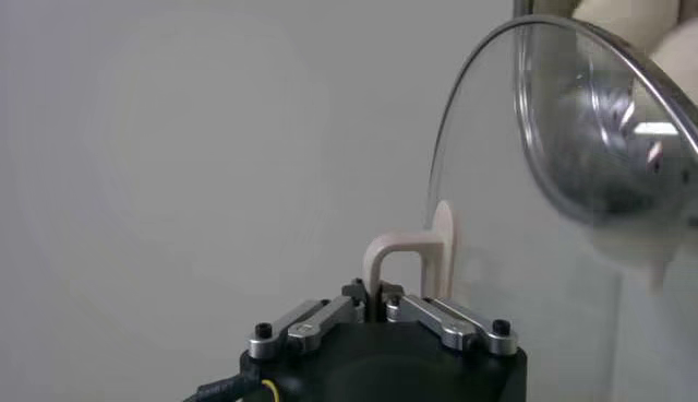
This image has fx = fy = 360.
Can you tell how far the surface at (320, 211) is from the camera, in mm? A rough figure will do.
593
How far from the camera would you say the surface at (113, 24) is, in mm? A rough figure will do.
566
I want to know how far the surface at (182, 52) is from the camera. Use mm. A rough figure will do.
564
